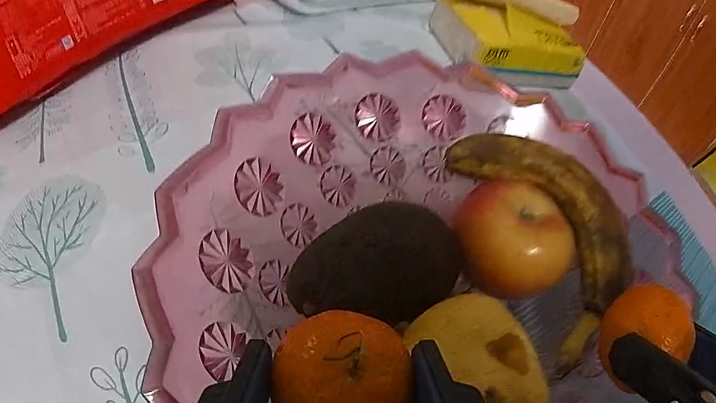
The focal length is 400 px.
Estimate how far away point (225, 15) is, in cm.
35.2
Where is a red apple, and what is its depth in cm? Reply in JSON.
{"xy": [515, 234], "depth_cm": 17.3}
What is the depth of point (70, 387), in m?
0.173
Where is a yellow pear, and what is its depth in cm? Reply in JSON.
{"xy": [490, 354], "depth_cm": 13.9}
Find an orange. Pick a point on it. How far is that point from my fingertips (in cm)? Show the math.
Where the fingertips would meet: pixel (334, 355), depth ≈ 13.1 cm
Orange: pixel (339, 374), depth ≈ 10.0 cm
Forward = object depth - fingertip depth = 10.0 - 13.1 = -3.1 cm
Right of the fingertips ≈ 0.1 cm
Down from the fingertips ≈ -0.3 cm
Distance = sqrt(forward^2 + right^2 + down^2) = sqrt((-3.1)^2 + 0.1^2 + (-0.3)^2) = 3.1 cm
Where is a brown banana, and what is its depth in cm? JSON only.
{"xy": [583, 199], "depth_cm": 18.2}
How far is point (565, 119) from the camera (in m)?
0.211
